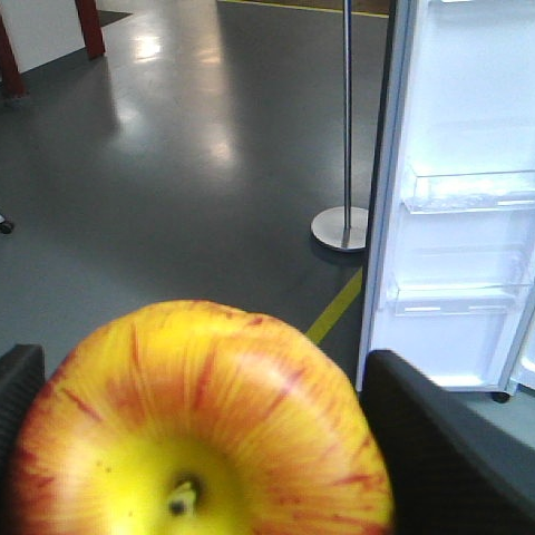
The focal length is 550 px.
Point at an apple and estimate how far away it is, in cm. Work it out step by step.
Pixel: (197, 418)
Edge pixels: (26, 417), (363, 417)
Apparent size = 363 - 26 = 337 px
Actual size: about 5.8 cm
Distance from the camera = focal length * actual size / apparent size = 550 * 5.8 / 337 = 9.5 cm
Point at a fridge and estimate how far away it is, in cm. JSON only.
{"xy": [465, 272], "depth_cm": 118.7}
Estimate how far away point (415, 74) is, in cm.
92.1
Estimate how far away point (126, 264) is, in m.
2.107
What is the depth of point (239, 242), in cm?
214.8
